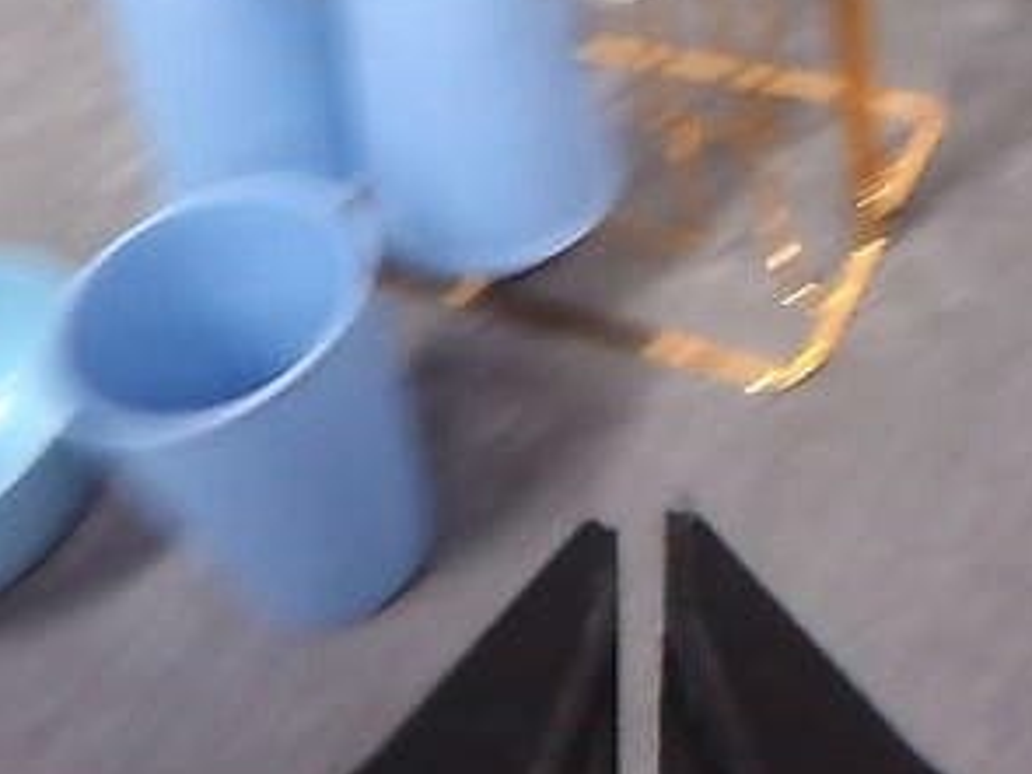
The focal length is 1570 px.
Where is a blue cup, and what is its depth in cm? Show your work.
Location: (222, 341)
Edge pixels: (196, 196), (282, 626)
Size in the image = sqrt((282 - 196)^2 + (626 - 196)^2) = 439 px
Physical size: about 12.5 cm
Depth = focal length * physical size / size in the image = 1570 * 12.5 / 439 = 44.7 cm
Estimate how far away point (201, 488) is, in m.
0.378
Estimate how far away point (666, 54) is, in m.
0.597
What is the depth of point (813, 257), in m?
0.510
